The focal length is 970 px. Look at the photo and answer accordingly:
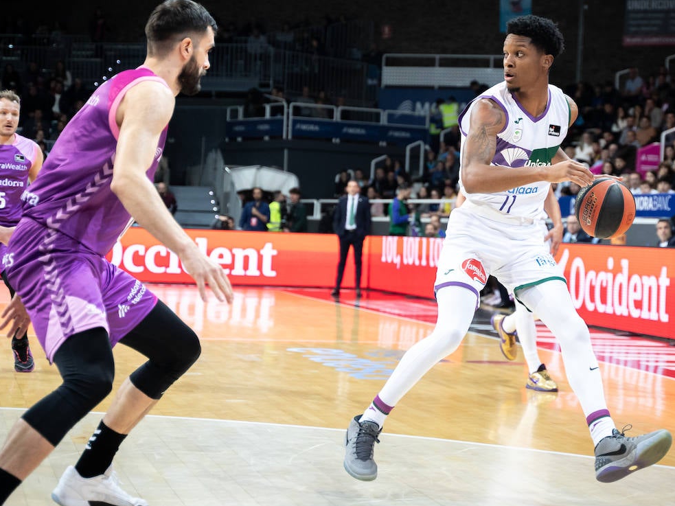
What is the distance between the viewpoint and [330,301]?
15100mm

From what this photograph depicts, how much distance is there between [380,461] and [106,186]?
7.35ft

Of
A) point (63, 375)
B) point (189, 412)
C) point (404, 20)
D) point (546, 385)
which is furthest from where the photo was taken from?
point (404, 20)

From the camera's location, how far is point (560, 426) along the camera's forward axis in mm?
6069

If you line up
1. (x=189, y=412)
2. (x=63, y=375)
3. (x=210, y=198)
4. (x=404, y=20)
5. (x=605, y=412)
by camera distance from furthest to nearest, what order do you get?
1. (x=404, y=20)
2. (x=210, y=198)
3. (x=189, y=412)
4. (x=605, y=412)
5. (x=63, y=375)

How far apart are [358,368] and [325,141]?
1750 cm

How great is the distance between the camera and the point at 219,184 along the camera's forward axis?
82.6 feet

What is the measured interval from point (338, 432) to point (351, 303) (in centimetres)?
939

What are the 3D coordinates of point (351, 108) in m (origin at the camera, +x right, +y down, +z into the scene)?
(0.39, -3.90, 25.99)

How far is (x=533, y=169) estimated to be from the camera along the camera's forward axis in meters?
4.30

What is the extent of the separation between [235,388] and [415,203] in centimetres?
1268

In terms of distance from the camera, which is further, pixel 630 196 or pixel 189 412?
pixel 189 412

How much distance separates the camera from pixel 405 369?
14.8ft

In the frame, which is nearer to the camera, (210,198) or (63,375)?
(63,375)

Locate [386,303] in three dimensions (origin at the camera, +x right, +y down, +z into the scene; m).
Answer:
(0.77, 0.79, 15.08)

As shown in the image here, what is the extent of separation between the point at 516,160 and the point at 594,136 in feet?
53.4

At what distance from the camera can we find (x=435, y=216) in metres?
16.7

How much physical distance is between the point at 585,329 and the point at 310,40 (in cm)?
2409

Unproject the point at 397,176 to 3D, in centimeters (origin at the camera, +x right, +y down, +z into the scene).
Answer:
(140, -178, 2245)

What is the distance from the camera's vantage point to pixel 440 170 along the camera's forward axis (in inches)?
856

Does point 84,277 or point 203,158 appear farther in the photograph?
point 203,158

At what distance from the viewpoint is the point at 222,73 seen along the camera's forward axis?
26881 mm

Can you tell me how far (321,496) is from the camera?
428cm
